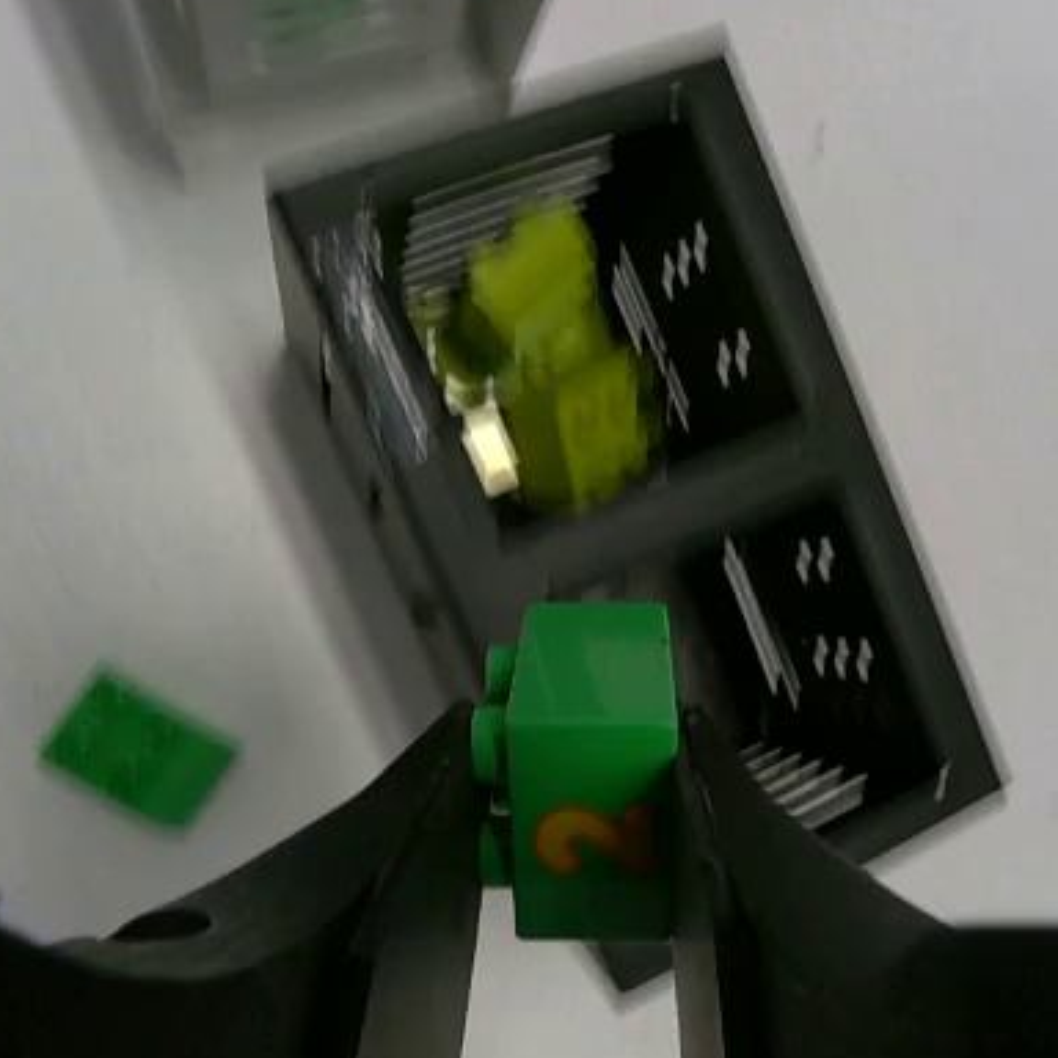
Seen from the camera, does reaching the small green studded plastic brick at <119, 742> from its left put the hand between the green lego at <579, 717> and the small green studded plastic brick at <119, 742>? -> no
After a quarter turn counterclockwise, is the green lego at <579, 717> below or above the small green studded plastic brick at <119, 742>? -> above
